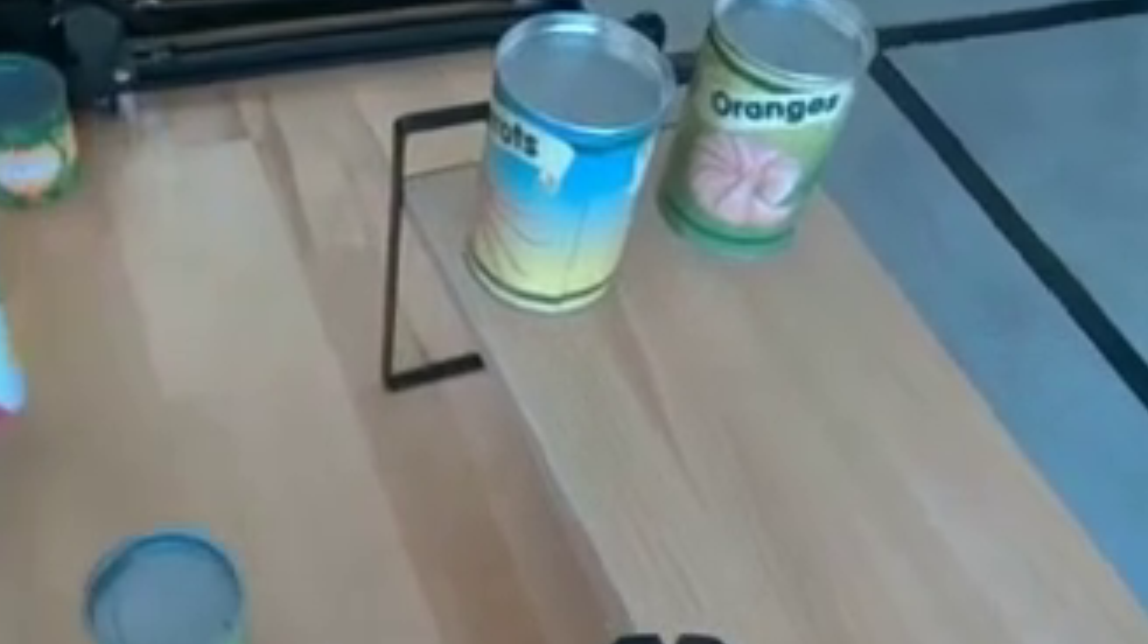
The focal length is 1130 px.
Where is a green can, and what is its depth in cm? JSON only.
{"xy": [782, 57], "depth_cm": 47.2}
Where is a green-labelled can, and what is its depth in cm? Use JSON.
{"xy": [169, 631], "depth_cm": 44.7}
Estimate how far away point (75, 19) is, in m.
0.686
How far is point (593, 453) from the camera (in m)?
0.440
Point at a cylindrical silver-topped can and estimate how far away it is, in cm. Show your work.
Location: (582, 71)
Endpoints: (551, 308), (593, 14)
Apparent span = √((593 - 551)² + (308 - 14)²) = 297 px
Real span ≈ 11.7 cm
Distance = focal length × real span / apparent span = 1130 × 11.7 / 297 = 44.5 cm
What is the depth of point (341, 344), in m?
0.640
